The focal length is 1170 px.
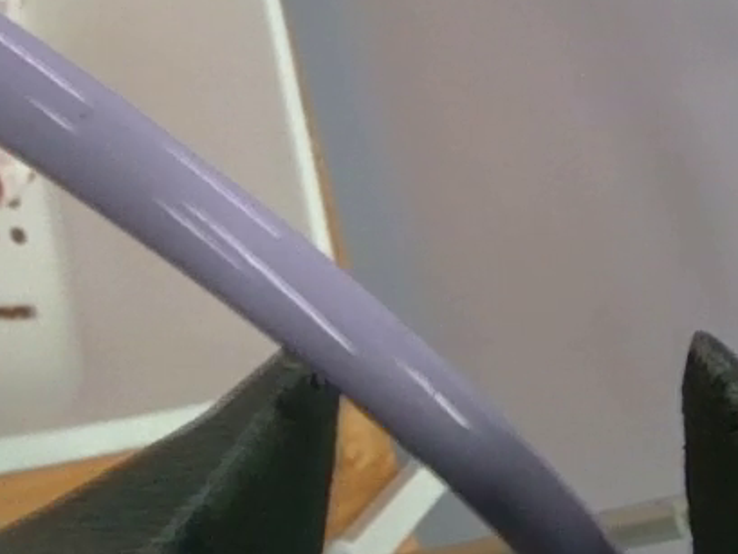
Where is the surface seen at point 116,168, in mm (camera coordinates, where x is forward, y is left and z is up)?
(97, 20, 9)

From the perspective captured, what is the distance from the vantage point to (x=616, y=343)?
83.2cm

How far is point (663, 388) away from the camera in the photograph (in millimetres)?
817

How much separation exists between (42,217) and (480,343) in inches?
14.67

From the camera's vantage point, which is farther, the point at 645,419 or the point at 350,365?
the point at 645,419

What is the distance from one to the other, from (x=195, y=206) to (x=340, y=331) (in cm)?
1.7

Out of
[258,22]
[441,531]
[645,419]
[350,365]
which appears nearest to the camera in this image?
[350,365]

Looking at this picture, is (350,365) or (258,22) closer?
(350,365)

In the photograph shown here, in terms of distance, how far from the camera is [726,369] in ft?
0.409

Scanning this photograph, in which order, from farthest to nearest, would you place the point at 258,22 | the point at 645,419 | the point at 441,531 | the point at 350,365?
the point at 441,531, the point at 645,419, the point at 258,22, the point at 350,365

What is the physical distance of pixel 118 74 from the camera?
2.044ft

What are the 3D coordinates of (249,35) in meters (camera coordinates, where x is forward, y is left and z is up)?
(0.581, 0.057, 0.119)

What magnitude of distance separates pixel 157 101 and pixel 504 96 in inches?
13.00

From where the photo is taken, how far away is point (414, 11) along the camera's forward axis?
895mm

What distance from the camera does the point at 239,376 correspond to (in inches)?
22.64

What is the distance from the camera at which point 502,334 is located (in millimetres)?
877

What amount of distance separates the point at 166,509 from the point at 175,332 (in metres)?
0.512

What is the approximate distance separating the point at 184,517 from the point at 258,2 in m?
0.514

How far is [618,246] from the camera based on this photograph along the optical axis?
826mm

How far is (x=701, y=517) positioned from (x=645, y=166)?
71.4cm

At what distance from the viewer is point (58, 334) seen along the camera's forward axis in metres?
0.613

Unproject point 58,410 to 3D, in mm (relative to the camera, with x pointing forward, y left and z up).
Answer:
(600, 149, -64)
